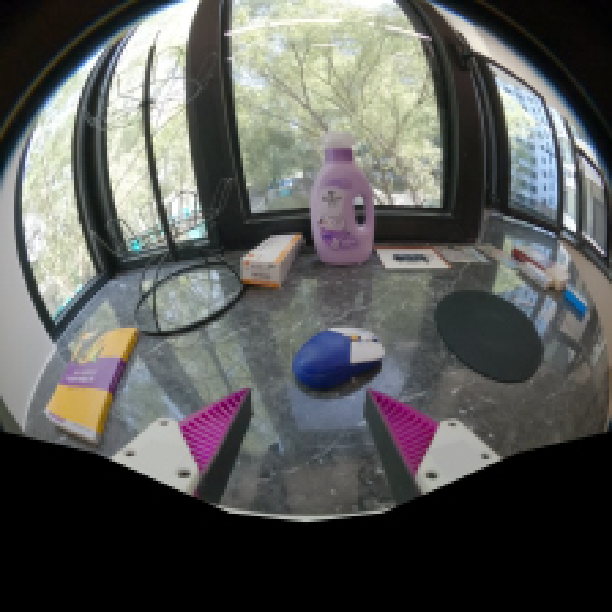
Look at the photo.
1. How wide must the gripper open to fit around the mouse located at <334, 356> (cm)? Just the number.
5.6
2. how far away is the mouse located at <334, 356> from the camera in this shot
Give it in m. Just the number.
0.240
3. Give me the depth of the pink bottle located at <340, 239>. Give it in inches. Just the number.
17.9
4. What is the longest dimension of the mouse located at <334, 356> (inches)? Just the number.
3.7
